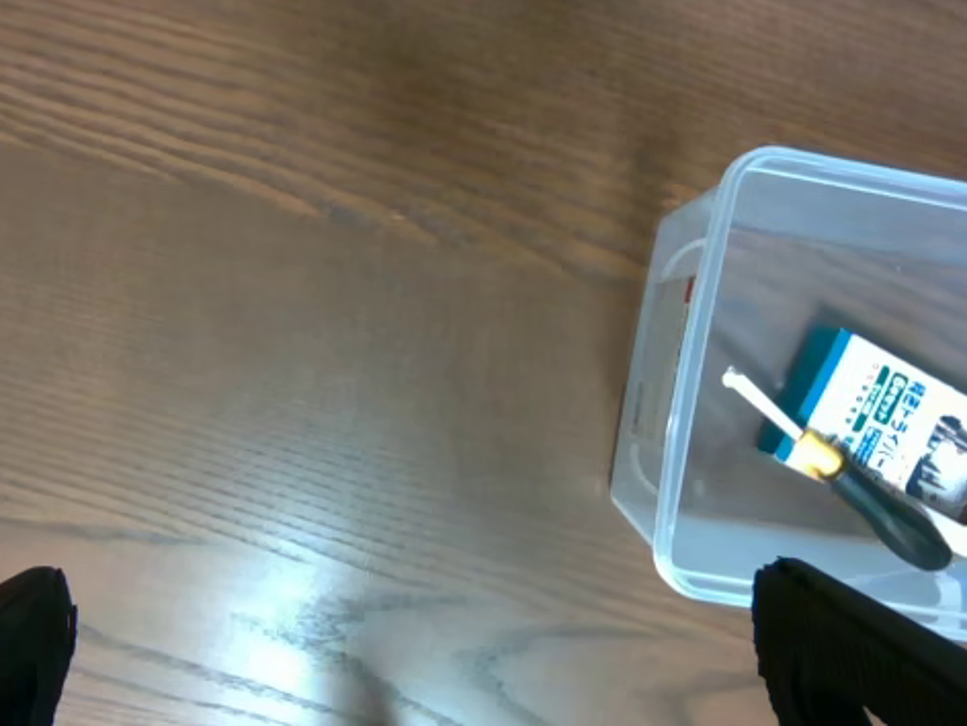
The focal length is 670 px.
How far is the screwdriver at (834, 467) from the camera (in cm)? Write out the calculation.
True size ≈ 15.3 cm
Endpoints: (725, 374), (948, 565)
Apparent size = sqrt((948 - 725)^2 + (565 - 374)^2) = 294 px
Depth = focal length * true size / apparent size = 670 * 15.3 / 294 = 34.9 cm
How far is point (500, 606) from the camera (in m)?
0.363
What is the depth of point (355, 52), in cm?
34.7
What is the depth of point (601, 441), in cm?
36.4
